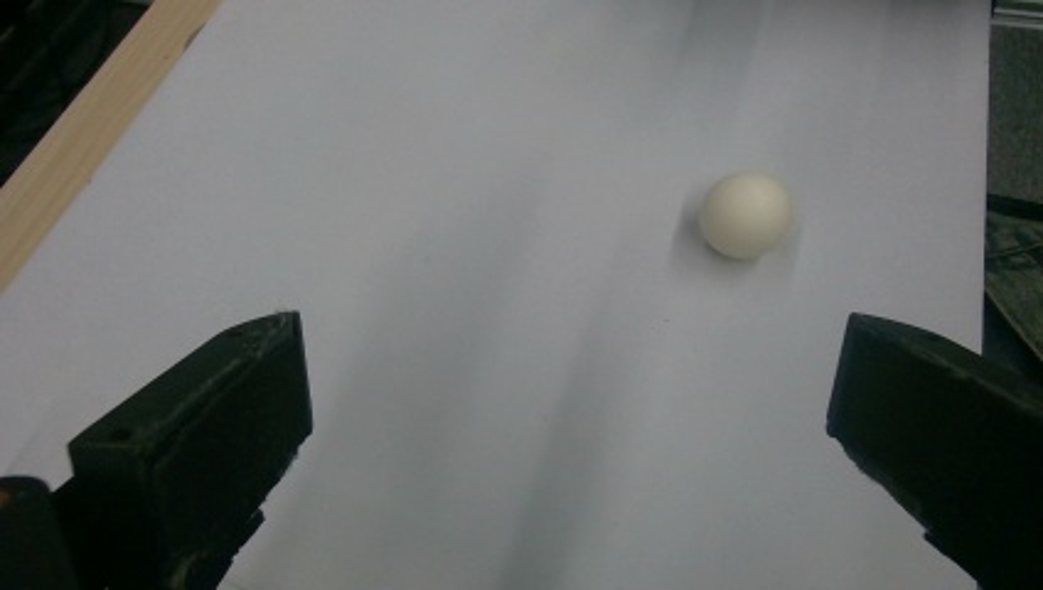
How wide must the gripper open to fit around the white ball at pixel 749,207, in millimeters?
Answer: 39 mm
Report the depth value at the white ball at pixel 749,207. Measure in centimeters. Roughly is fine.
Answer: 23 cm
